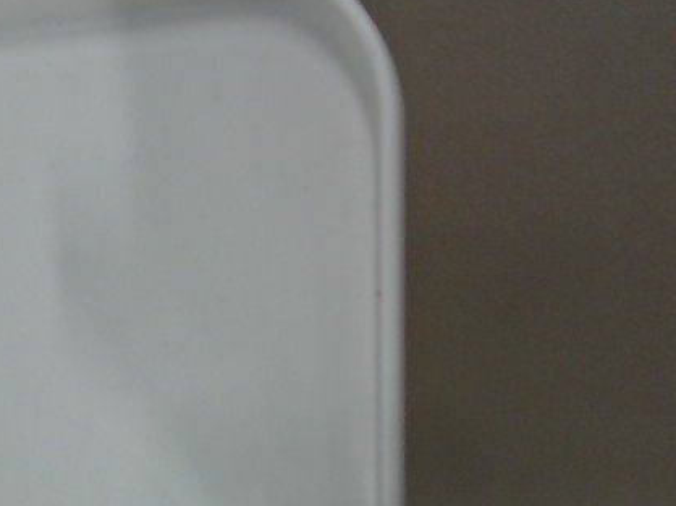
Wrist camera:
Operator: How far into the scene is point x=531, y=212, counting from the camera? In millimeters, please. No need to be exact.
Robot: 224 mm
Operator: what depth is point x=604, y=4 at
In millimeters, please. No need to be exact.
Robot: 208 mm
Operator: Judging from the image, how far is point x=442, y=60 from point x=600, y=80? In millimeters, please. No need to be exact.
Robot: 45 mm
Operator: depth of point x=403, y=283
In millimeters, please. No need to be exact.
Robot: 237 mm
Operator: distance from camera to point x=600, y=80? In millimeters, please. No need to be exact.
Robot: 212 mm
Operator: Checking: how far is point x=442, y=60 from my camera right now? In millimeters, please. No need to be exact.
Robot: 222 mm
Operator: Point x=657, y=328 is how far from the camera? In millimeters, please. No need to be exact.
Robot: 220 mm
